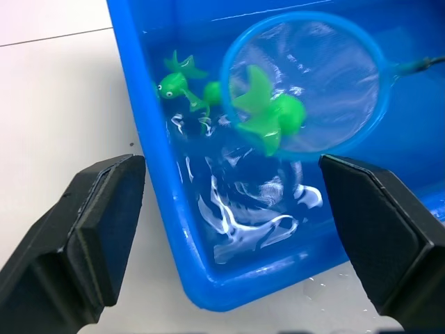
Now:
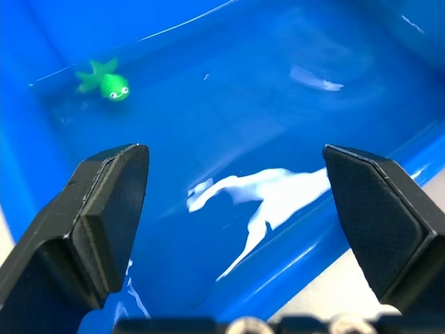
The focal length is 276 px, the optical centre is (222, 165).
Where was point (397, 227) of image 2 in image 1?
on the gripper
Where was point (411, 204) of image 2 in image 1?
on the gripper
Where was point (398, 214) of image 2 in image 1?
on the gripper
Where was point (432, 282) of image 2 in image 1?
on the gripper
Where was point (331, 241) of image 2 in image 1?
on the gripper
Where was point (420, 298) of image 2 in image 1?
on the gripper
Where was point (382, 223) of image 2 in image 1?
on the gripper
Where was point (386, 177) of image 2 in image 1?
on the gripper
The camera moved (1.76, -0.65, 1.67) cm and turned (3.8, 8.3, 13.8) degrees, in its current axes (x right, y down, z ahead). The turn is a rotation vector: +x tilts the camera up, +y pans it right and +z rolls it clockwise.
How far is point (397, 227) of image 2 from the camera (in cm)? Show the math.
Match in image 1: it moves with the camera, so can't triangulate
Estimated depth: about 6.3 cm
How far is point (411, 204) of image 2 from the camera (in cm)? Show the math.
Match in image 1: it moves with the camera, so can't triangulate
Estimated depth: about 6.1 cm
